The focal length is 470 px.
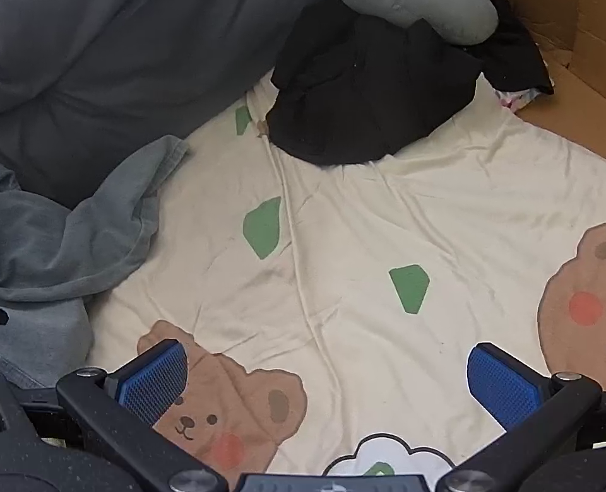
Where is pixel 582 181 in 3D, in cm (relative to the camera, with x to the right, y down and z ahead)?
(33.3, -7.6, 48.7)

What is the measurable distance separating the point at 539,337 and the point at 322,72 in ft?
1.42

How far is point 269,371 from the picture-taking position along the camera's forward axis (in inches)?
18.54

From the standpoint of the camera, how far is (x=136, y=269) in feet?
1.93

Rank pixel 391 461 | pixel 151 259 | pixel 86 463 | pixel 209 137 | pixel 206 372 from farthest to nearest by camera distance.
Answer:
pixel 209 137
pixel 151 259
pixel 206 372
pixel 391 461
pixel 86 463

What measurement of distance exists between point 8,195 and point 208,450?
425mm

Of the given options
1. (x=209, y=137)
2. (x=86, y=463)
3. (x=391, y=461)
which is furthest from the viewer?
(x=209, y=137)

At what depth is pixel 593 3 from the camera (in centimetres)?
50.9

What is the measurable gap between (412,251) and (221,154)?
1.030ft

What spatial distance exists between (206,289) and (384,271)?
207 millimetres

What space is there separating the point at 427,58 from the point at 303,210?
0.803ft

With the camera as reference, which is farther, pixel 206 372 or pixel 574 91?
pixel 574 91

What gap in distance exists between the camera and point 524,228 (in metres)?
0.48

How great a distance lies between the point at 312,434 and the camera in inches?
16.68

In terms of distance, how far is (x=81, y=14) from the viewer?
53.3 centimetres

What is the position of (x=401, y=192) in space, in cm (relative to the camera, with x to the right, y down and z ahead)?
(11.6, -6.4, 54.4)

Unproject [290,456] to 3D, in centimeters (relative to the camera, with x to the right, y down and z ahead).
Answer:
(-1.5, 20.0, 41.6)

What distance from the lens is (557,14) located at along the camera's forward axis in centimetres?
58.6

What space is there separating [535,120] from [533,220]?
0.649ft

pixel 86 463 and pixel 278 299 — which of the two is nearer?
pixel 86 463

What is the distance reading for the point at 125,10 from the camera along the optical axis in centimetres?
55.1

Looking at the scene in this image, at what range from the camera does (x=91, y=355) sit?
533 mm

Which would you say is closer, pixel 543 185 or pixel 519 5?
pixel 543 185
